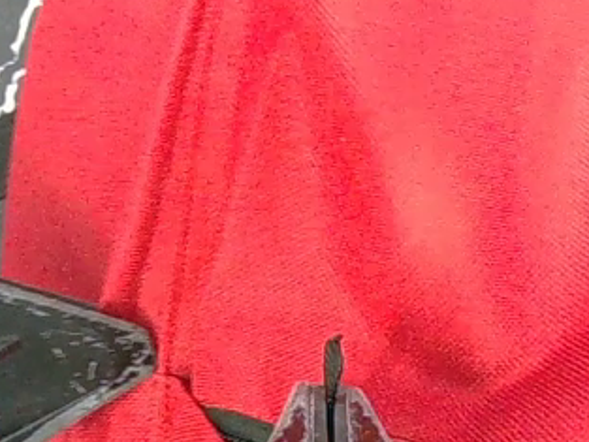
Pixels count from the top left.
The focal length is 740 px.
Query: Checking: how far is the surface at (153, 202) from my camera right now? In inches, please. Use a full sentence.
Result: In camera coordinates, the surface at (153, 202) has a depth of 7.7 in.
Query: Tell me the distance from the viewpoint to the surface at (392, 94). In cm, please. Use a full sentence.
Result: The camera is separated from the surface at (392, 94) by 17.8 cm.
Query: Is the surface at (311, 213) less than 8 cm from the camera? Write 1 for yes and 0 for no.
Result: 0
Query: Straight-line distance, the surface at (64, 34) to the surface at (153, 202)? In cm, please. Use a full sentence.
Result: The vector from the surface at (64, 34) to the surface at (153, 202) has a length of 6.8 cm.
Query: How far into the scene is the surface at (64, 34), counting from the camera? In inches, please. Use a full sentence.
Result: Measured from the camera, the surface at (64, 34) is 9.0 in away.
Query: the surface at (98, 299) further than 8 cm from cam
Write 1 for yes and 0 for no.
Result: 1
